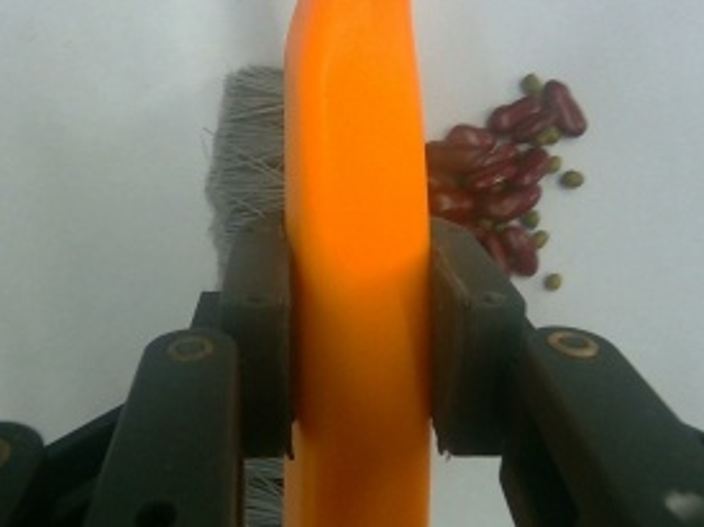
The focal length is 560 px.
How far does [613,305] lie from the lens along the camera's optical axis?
0.163 m

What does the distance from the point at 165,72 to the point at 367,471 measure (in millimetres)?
119

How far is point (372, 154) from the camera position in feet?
0.265

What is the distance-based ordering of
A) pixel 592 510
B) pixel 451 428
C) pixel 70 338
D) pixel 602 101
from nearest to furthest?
pixel 592 510 → pixel 451 428 → pixel 70 338 → pixel 602 101

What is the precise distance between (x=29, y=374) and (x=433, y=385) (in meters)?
0.113

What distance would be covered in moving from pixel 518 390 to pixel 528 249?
0.089m

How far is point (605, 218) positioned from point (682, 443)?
0.118 m

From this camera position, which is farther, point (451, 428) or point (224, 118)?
point (224, 118)

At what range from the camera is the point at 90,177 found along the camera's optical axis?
145mm

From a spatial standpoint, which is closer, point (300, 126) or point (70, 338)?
point (300, 126)

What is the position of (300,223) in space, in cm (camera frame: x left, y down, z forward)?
(0.8, -0.6, 8.5)

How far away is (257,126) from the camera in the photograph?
0.496 ft

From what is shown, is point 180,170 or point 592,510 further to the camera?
point 180,170

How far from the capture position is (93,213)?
0.475 ft

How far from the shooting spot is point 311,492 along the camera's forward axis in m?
0.083

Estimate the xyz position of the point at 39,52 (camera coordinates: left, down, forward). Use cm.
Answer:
(8.5, -5.8, 14.5)

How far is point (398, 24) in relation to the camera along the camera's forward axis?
0.081m

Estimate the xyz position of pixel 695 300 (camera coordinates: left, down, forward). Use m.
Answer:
(-0.097, 0.011, 0.166)

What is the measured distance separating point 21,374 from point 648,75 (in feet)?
0.637

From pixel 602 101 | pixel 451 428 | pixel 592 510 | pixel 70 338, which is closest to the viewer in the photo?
pixel 592 510

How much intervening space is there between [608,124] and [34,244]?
0.163 m

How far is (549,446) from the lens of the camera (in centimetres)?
6.5

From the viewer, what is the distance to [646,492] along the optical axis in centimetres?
5.1
